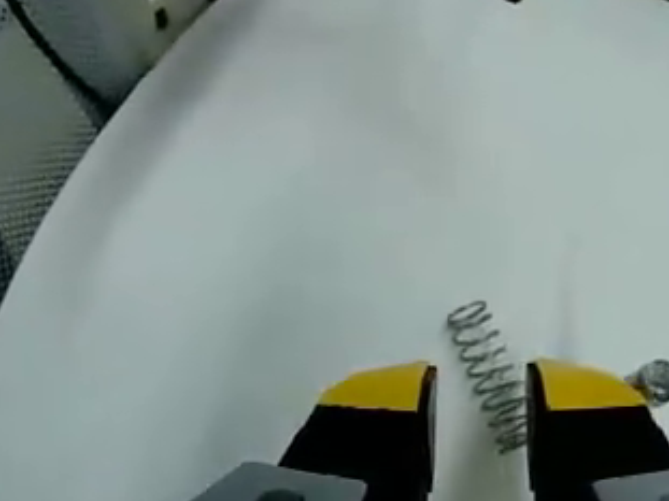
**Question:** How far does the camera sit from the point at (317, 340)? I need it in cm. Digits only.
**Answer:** 15

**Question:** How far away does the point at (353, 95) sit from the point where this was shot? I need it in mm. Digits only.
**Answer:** 210

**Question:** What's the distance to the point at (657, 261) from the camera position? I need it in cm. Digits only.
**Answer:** 16

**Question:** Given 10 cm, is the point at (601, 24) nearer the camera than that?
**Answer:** No

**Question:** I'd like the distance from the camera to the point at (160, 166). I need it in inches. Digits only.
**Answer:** 7

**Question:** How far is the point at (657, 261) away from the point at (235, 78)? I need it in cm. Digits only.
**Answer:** 22

